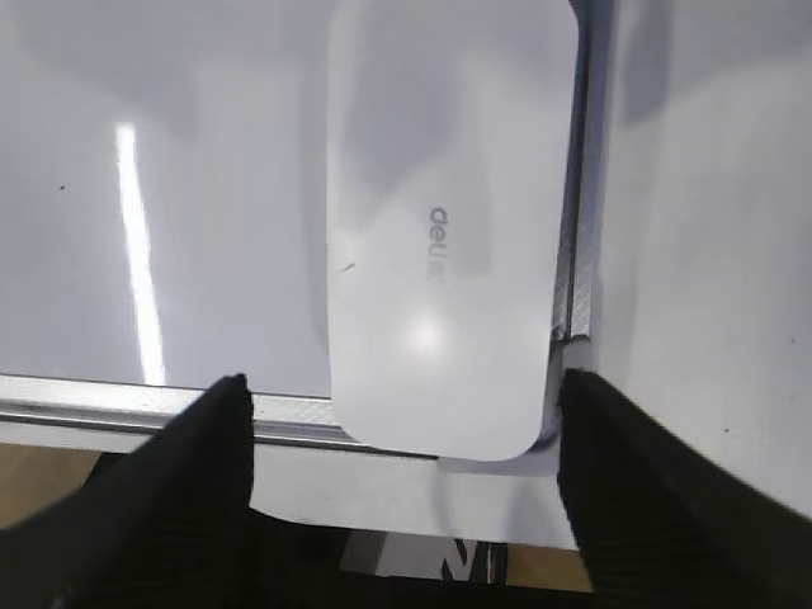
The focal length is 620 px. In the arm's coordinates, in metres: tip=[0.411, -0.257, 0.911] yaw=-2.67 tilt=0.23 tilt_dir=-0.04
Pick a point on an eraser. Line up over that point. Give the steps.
Eraser: pixel (445, 230)
Spot straight below the gripper: (436, 317)
Gap right in the picture: about 0.002 m
Gap up in the picture: about 0.025 m
Picture right, in the arm's axes = (cos(yaw), sin(yaw)) = (cos(-2.67), sin(-2.67)) = (-0.891, -0.454)
Picture up, in the arm's axes = (-sin(yaw), cos(yaw)) = (0.454, -0.891)
Move = gap right * picture right + gap up * picture up = 0.002 * (-0.891, -0.454) + 0.025 * (0.454, -0.891) = (0.010, -0.023) m
New position = tip + move = (0.411, -0.257) + (0.010, -0.023) = (0.421, -0.280) m
Length of the move = sqrt(0.010^2 + (-0.023)^2) = 0.025 m
Lined up already (within 0.02 m)? 0.025 >= 0.02, so no
